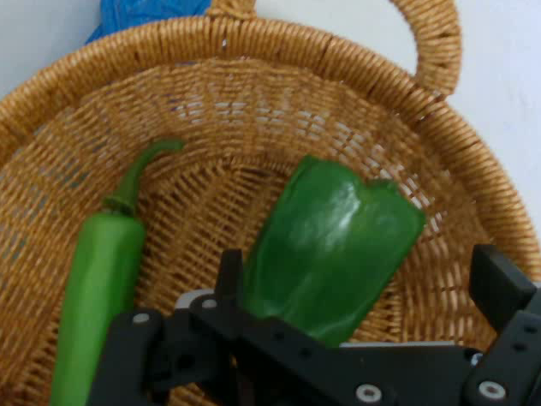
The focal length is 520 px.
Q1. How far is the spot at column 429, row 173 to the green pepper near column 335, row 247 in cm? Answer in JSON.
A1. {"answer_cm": 6.3}

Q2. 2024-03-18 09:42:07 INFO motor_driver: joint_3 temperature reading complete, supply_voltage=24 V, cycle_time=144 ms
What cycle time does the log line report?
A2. The log line reports a cycle time of 144 ms.

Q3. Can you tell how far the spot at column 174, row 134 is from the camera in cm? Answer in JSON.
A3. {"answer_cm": 27.0}

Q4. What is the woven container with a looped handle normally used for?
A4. It is normally used for holding or carrying items.

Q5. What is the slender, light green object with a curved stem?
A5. A green chili pepper

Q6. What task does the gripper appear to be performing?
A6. The gripper appears to be picking up a vegetable from a basket or placing it there.

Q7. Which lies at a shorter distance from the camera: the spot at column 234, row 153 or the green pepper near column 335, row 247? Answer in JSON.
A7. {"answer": "green pepper near column 335, row 247"}

